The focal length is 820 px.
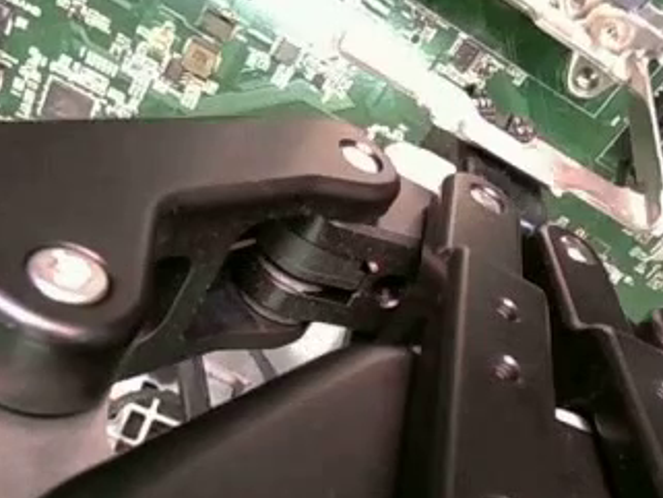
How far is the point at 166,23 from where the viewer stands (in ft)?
0.635

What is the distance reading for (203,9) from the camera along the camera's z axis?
19.0 cm

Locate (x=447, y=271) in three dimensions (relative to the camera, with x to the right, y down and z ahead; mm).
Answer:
(15, 3, 105)

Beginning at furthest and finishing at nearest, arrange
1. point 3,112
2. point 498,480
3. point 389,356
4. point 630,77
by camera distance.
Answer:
point 3,112 → point 630,77 → point 389,356 → point 498,480

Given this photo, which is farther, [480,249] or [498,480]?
[480,249]

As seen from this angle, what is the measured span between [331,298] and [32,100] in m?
0.123

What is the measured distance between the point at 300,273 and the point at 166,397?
16.9 centimetres

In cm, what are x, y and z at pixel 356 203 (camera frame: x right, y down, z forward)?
(0.4, -0.6, 11.6)

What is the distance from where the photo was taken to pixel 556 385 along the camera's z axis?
11.1 centimetres

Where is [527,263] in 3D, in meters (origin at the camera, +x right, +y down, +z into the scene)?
(0.032, 0.002, 0.131)

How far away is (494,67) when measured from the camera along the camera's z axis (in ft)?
0.615

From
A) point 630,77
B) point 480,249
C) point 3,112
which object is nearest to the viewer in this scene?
point 480,249

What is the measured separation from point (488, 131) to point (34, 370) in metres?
0.109

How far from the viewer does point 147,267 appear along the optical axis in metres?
0.084

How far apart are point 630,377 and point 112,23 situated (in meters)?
0.146

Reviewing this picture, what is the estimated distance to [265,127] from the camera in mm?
117

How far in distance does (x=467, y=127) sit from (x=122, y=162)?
0.083m

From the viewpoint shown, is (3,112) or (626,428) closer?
(626,428)

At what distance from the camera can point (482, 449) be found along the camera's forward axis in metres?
0.074

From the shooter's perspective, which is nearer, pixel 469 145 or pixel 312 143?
pixel 312 143

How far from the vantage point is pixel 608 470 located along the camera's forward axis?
0.091 meters

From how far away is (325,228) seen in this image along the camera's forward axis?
115 millimetres
